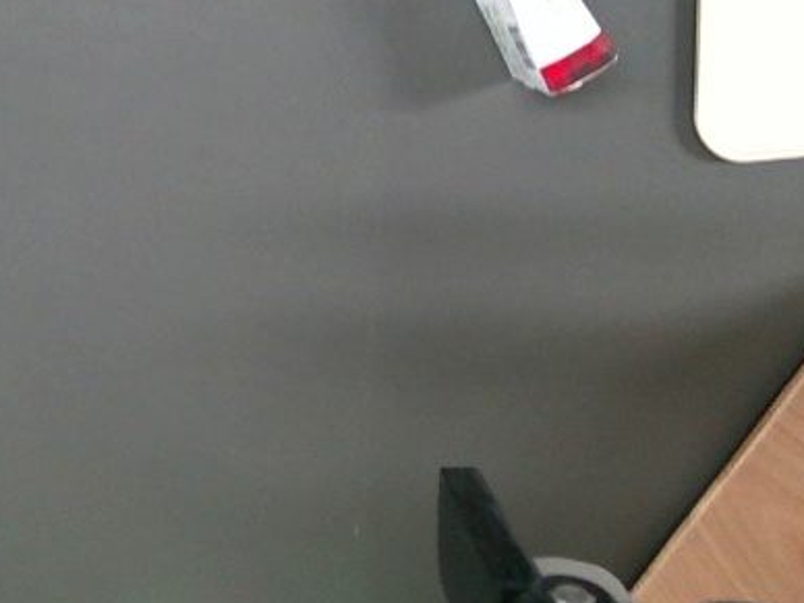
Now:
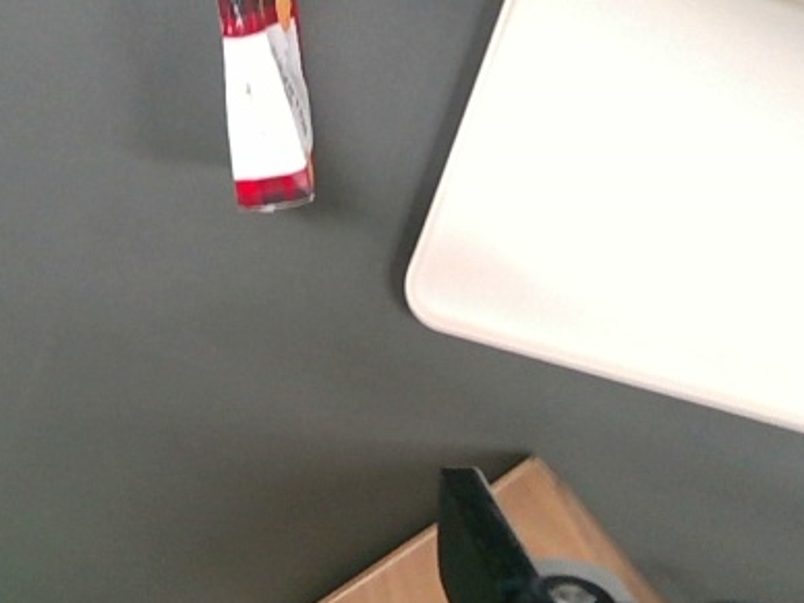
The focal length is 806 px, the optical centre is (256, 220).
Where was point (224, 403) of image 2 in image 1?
[557, 311]
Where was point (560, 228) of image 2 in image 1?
out of view
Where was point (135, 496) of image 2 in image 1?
[500, 433]
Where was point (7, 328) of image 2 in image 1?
[332, 314]
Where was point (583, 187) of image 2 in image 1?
out of view
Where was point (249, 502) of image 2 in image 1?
[612, 401]
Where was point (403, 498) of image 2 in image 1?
[764, 344]
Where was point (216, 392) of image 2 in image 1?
[546, 304]
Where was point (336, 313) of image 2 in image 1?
[637, 185]
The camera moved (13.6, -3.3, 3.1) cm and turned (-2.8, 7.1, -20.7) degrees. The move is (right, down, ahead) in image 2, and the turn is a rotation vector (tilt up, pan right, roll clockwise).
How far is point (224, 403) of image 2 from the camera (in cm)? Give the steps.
In image 1: (557, 311)
Lens distortion: small
Without the rotation = (557, 311) rotated by (2.8, -7.1, 20.7) degrees = (406, 348)
Disparity in x = 406 - 224 = 182 px
Pixels from centre = 406 - 256 = 150 px
Depth = (focal length * move right - pixels from centre * move ahead) / disparity = (806 * 13.6 - 150 * 3.1) / 182 = (10961.6 - 465) / 182 = 10496.6 / 182 = 57.7 cm
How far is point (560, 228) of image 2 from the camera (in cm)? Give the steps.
In image 1: out of view, so can't triangulate
Estimated depth ~ 52.3 cm
